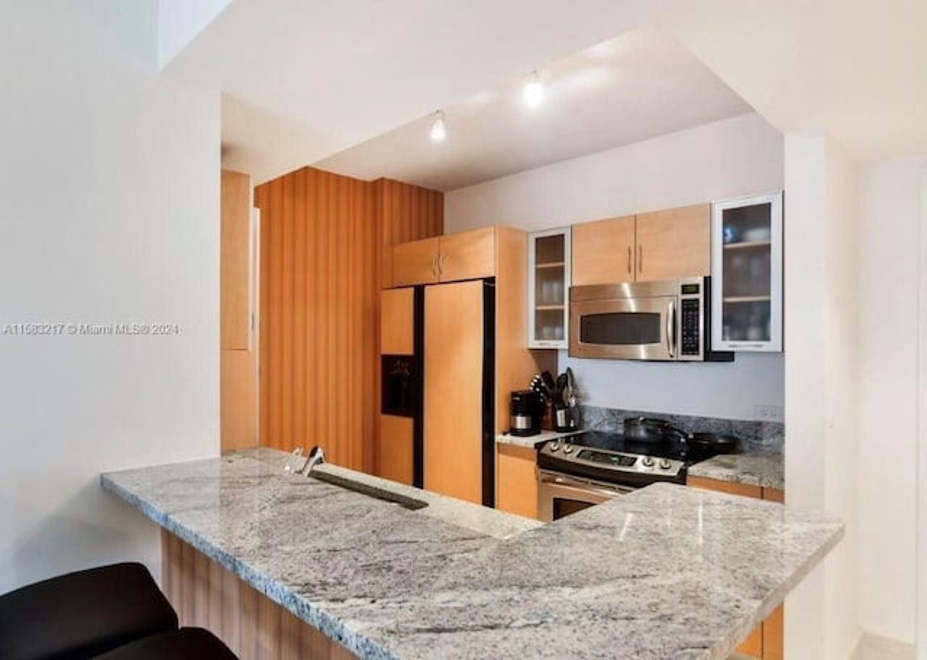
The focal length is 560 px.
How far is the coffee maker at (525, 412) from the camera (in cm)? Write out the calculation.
Opposite edges: (527, 389), (527, 435)
Actual size ≈ 27.1 cm
Apparent size = 435 − 389 = 46 px
Depth = focal length × actual size / apparent size = 560 × 27.1 / 46 = 329.9 cm
